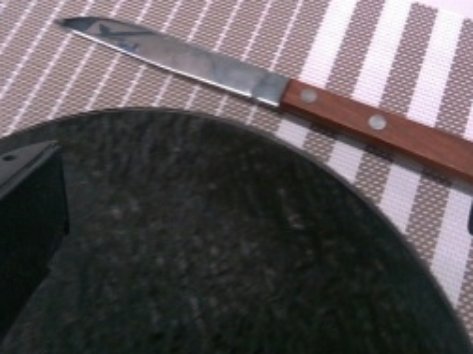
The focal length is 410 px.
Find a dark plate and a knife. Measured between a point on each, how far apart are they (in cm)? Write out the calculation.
Dark plate: at (229, 255), depth ≈ 13.4 cm
Knife: at (438, 148), depth ≈ 14.7 cm
Offset in the image plane ≈ 8.3 cm
Depth offset = 14.7 − 13.4 = 1.3 cm
Total distance = √(offset in the image plane² + depth offset²) = √(8.3² + 1.3²) = 8.4 cm
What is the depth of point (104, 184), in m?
0.139
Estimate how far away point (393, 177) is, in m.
0.153
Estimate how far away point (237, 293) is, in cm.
13.1
